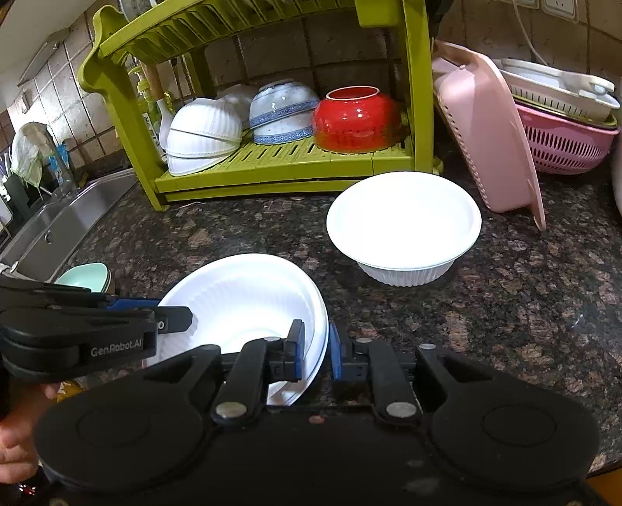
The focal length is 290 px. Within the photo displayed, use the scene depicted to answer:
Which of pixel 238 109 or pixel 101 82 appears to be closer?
pixel 101 82

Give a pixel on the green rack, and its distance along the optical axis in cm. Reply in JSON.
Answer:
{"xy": [272, 164], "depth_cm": 35.3}

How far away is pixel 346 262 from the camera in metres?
0.282

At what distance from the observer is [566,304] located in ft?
0.628

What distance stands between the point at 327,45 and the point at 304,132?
23.7 cm

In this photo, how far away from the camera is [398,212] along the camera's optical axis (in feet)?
0.901

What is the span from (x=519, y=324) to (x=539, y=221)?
0.128 metres

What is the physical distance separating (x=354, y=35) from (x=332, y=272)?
460 millimetres

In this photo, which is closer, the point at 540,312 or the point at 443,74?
the point at 540,312

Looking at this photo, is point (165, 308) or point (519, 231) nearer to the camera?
point (165, 308)

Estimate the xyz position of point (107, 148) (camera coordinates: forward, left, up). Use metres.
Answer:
(0.724, 0.699, 0.356)

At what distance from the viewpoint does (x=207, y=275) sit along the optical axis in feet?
0.632

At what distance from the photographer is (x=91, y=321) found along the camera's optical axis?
0.099m

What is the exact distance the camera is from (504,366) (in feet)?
0.573

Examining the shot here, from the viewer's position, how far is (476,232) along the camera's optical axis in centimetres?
19.3

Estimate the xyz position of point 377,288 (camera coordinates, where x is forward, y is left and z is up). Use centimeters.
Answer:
(25.4, -5.2, -2.9)

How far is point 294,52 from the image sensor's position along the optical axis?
0.474m

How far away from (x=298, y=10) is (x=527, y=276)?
39.5cm
